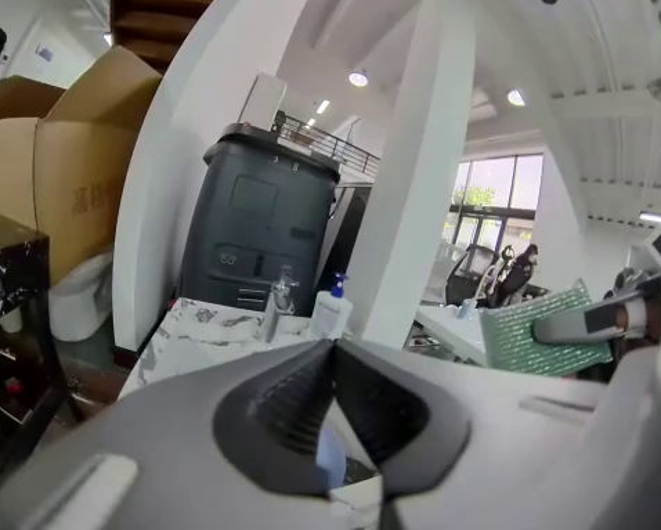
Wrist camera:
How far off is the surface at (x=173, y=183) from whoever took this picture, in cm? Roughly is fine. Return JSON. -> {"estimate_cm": 67}
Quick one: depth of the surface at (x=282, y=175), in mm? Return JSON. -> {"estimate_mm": 715}
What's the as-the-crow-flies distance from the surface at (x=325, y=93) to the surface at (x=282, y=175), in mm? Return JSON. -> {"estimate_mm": 5182}
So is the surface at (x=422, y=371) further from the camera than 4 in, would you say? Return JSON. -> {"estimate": false}
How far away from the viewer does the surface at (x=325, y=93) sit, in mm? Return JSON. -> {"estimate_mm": 4128}
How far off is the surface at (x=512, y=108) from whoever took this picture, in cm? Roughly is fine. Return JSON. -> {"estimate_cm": 309}
